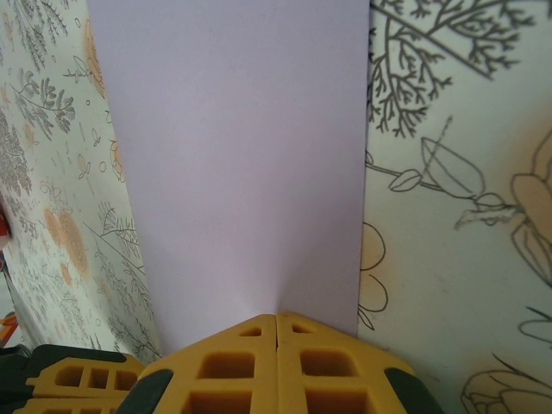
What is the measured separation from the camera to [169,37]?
0.304ft

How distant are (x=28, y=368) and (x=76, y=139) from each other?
0.10 m

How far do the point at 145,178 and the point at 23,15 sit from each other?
123mm

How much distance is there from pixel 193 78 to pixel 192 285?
7.0 centimetres

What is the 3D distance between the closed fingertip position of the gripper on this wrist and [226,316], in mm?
25

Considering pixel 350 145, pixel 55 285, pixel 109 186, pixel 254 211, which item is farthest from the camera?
pixel 55 285

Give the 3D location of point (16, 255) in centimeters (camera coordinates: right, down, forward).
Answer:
(-32.6, 6.2, 42.2)

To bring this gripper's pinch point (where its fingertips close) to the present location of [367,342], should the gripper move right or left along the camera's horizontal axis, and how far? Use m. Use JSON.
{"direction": "right", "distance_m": 0.019}

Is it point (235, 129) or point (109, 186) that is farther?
point (109, 186)

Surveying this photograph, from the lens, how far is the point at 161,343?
15.8cm

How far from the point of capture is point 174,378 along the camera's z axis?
0.06 m

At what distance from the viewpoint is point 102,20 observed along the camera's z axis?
115 millimetres

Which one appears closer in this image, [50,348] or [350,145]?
[350,145]

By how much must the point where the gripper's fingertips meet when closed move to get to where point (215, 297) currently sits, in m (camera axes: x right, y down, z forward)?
(-0.021, -0.004, 0.020)

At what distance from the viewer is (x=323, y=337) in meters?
0.08

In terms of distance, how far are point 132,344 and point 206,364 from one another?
0.482 feet

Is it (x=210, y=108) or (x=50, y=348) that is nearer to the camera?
(x=210, y=108)

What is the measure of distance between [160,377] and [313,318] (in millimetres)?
38

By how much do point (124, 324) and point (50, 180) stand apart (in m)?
0.11

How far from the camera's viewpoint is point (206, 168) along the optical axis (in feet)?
0.32

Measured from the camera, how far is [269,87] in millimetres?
74

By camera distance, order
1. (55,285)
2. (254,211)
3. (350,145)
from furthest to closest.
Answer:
(55,285) > (254,211) > (350,145)

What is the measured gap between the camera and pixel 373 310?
0.07 metres

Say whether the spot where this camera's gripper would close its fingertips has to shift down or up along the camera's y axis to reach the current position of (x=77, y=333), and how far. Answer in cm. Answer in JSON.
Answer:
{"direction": "down", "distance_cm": 7.6}

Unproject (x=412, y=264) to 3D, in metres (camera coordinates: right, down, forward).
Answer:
(0.025, 0.011, 0.062)

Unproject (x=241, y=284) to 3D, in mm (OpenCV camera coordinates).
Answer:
(-11, 23, 101)

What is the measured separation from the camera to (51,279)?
12.08 inches
